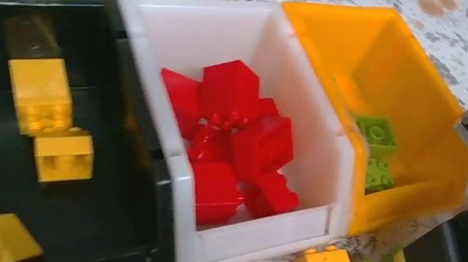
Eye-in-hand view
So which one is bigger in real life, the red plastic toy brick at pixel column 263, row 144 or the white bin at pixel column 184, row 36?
white bin
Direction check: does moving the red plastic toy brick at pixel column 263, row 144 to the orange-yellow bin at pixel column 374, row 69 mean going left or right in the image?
right
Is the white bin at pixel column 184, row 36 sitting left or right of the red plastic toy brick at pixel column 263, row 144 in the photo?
left
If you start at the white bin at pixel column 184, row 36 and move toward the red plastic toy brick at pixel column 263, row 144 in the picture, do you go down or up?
down
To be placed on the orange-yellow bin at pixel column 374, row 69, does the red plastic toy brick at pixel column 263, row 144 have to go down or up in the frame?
up
